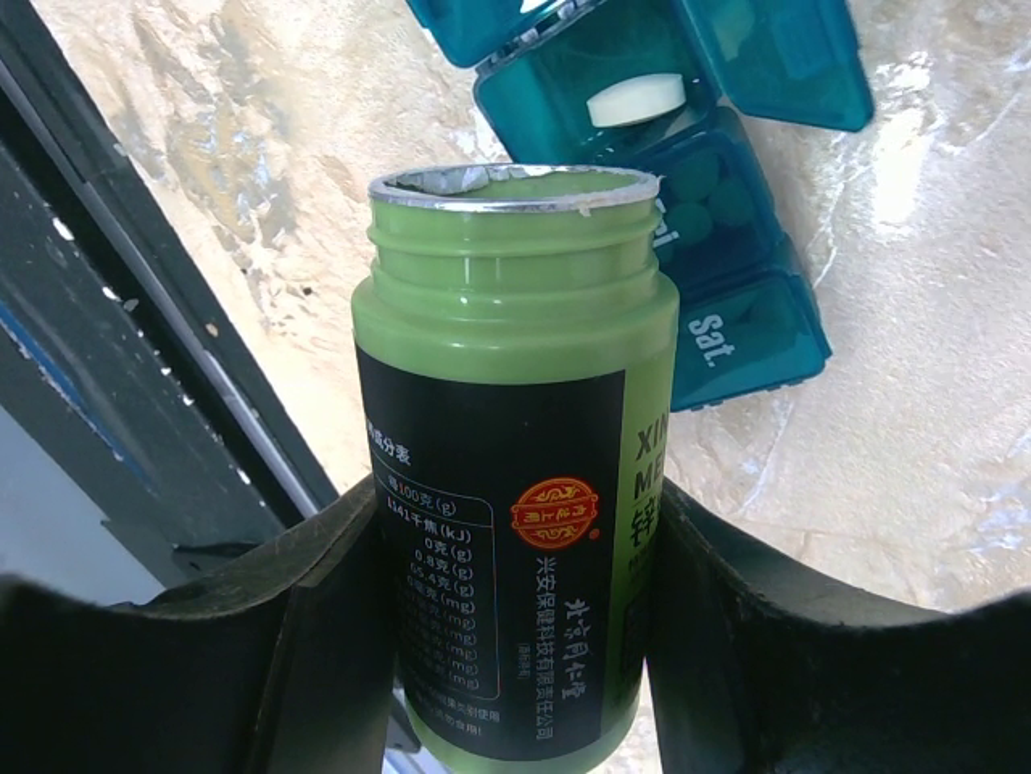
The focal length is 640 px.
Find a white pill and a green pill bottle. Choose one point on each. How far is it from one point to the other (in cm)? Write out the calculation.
White pill: pixel (646, 97), depth ≈ 12.0 cm
Green pill bottle: pixel (513, 307), depth ≈ 7.7 cm
Offset in the image plane ≈ 5.2 cm
Depth offset = 12.0 - 7.7 = 4.3 cm
Total distance = √(offset in the image plane² + depth offset²) = √(5.2² + 4.3²) = 6.7 cm
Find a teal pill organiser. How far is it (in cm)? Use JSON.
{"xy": [782, 57], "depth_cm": 7.8}
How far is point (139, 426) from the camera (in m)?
0.263
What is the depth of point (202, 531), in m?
0.305
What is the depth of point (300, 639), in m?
0.073
